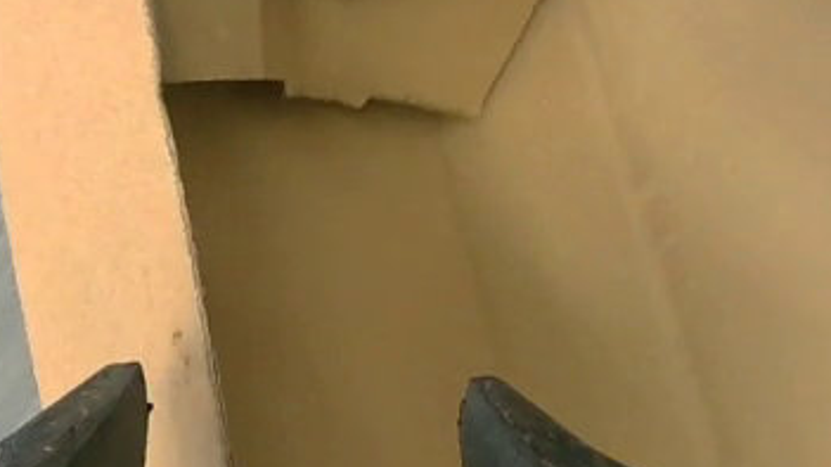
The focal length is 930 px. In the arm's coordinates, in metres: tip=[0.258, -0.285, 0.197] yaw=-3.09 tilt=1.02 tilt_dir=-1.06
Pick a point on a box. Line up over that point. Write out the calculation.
Box: pixel (713, 181)
Going straight down, the gripper lands at: (629, 323)
Offset right in the picture ≈ 0.025 m
Offset up in the picture ≈ 0.046 m
Picture right, in the arm's axes = (cos(yaw), sin(yaw)) = (cos(-3.09), sin(-3.09)) = (-0.999, -0.052)
Picture up, in the arm's axes = (-sin(yaw), cos(yaw)) = (0.052, -0.999)
Move = offset right × picture right + offset up × picture up = 0.025 × (-0.999, -0.052) + 0.046 × (0.052, -0.999) = (-0.023, -0.047) m
Goal = tip + move = (0.258, -0.285) + (-0.023, -0.047) = (0.235, -0.332) m
Distance to move = √((-0.023)² + (-0.047)²) = 0.052 m
Already lined up (within 0.02 m)? 0.052 ≥ 0.02, so no
